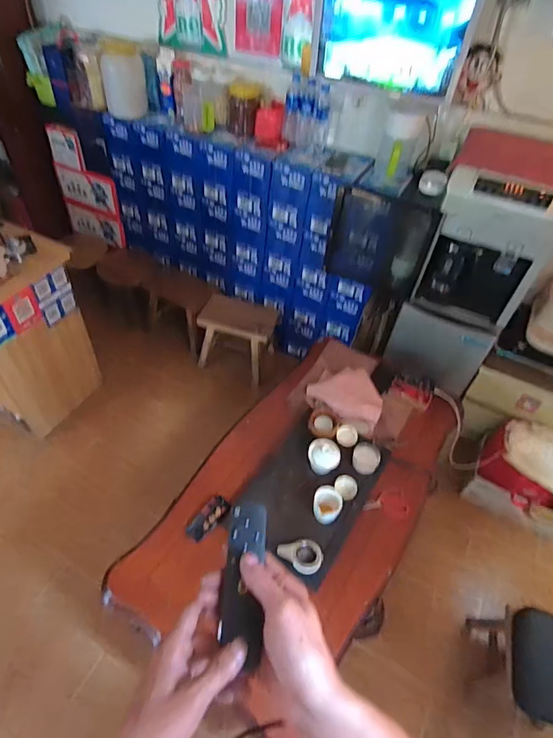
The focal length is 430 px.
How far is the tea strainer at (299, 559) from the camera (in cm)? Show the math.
Endpoints: (276, 554), (323, 554)
Physical size: about 11.9 cm
Size in pixels = 323 - 276 = 47 px
Distance from the camera = focal length * physical size / size in pixels = 430 * 11.9 / 47 = 108.9 cm
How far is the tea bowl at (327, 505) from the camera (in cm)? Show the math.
Endpoints: (327, 485), (327, 525)
Physical size: about 10.6 cm
Size in pixels = 525 - 485 = 40 px
Distance from the camera = focal length * physical size / size in pixels = 430 * 10.6 / 40 = 114.0 cm
